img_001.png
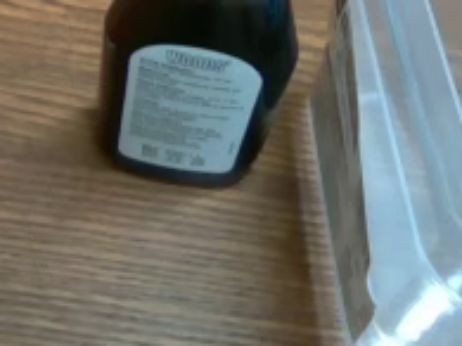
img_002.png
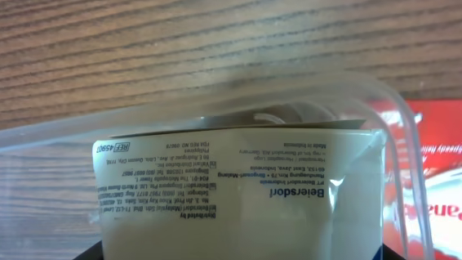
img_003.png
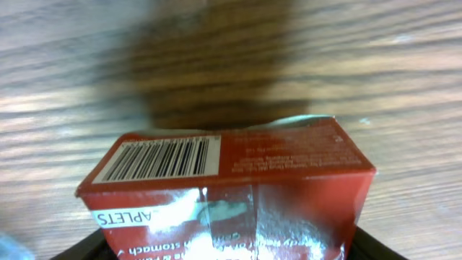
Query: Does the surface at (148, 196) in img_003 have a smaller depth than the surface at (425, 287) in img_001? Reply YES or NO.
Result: YES.
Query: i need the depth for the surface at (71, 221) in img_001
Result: Approx. 23.1 cm.
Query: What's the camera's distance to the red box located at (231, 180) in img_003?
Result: Approx. 5.6 cm.
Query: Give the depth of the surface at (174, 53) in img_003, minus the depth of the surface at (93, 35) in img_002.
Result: -9.2 cm.
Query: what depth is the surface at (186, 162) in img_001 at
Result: Approx. 23.0 cm.
